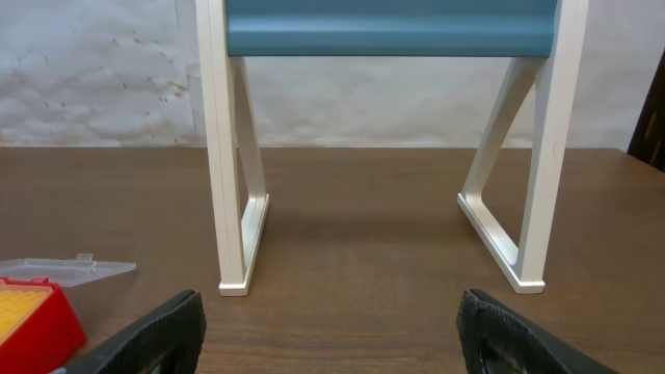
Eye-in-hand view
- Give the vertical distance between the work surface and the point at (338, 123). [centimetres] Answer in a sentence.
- It's 4.3 centimetres up.
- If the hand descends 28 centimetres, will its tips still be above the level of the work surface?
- No.
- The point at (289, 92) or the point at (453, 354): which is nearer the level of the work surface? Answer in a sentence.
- It's the point at (453, 354).
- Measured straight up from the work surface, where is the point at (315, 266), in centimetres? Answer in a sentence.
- Its height is 0.0 centimetres.
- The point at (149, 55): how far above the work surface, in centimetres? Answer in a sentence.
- Its height is 15.6 centimetres.
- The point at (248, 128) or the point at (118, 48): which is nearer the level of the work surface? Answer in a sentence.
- The point at (248, 128) is lower.
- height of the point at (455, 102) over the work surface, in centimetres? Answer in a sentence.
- Its height is 8.0 centimetres.
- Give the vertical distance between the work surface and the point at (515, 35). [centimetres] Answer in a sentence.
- It's 22.1 centimetres up.
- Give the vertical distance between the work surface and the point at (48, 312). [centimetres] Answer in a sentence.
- It's 5.3 centimetres up.
